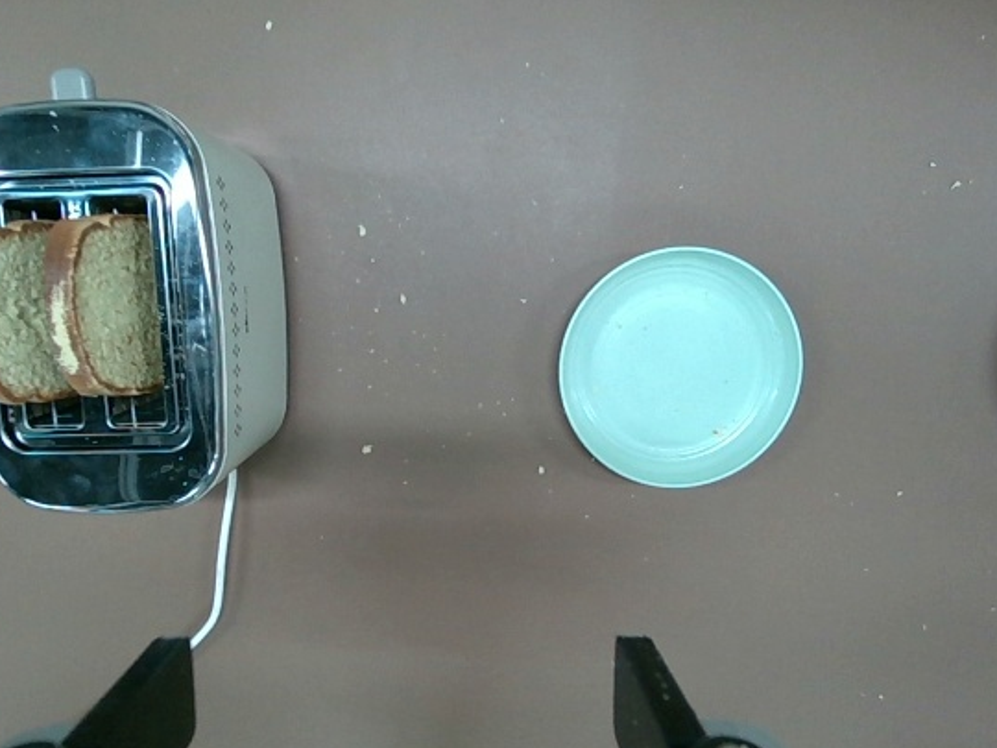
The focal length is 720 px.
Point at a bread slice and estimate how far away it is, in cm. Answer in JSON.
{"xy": [102, 289], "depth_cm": 40.1}
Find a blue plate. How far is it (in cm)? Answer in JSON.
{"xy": [680, 353], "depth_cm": 59.6}
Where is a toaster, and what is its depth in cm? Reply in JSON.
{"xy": [69, 156], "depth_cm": 41.1}
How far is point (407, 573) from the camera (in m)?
0.636
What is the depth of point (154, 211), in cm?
41.7
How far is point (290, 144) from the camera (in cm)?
58.2
